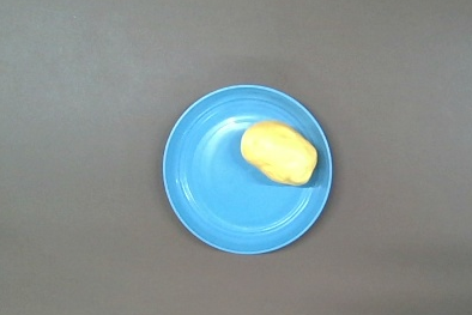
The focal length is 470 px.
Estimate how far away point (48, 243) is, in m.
0.595
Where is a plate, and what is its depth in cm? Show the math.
Location: (240, 212)
Edges: (163, 169), (331, 169)
Apparent span = 331 - 163 = 168 px
Physical span: about 20.0 cm
Depth = focal length * physical span / apparent span = 470 * 20.0 / 168 = 56.0 cm
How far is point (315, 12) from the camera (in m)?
0.545
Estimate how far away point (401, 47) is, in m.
0.547
